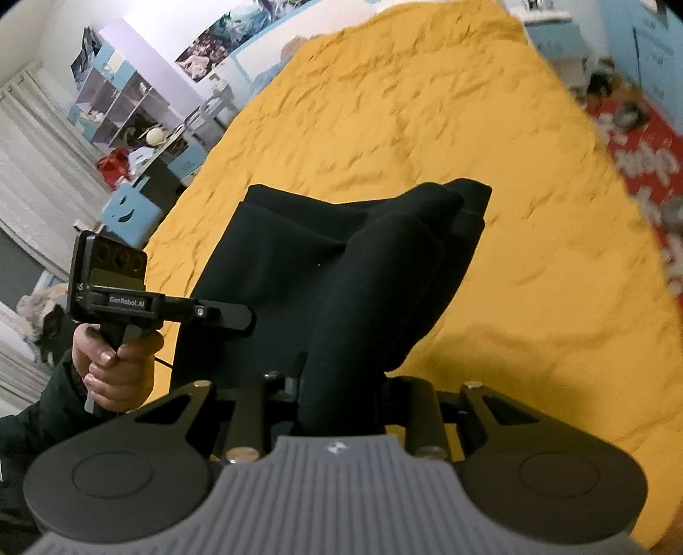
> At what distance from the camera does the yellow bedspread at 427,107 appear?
0.759 m
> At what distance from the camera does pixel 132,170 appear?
2.411 m
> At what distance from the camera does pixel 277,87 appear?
1.378 m
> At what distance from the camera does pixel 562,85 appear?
0.622 m
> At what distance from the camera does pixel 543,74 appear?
0.642 m
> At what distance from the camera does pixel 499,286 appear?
0.396 m
